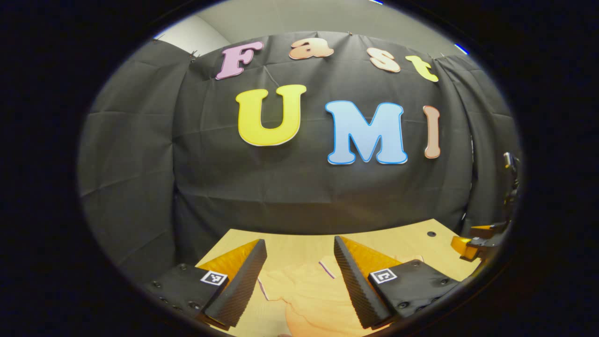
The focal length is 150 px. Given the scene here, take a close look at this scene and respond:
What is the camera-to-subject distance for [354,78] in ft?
2.193

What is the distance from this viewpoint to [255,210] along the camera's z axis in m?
0.701

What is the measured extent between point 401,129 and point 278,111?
0.669 m

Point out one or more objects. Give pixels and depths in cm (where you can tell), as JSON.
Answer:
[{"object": "table", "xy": [299, 243], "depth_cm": 60.0}, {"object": "shirt", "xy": [309, 290]}]

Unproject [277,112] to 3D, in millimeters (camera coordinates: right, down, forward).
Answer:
(-111, -352, 724)

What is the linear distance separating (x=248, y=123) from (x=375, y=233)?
911 mm

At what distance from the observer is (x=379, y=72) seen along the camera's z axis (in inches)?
25.68

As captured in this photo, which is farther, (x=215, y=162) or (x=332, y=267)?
(x=215, y=162)

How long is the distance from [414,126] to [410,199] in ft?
1.537

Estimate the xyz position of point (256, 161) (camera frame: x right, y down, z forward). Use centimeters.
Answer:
(-20.8, -5.6, 71.6)

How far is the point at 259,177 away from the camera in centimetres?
70.9

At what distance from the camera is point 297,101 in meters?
0.708

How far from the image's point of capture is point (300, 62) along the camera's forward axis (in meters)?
0.741

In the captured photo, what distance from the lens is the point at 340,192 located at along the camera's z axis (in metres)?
0.661

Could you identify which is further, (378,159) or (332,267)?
(378,159)

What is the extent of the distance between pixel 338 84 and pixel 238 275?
91.0 centimetres

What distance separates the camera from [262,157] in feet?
2.340
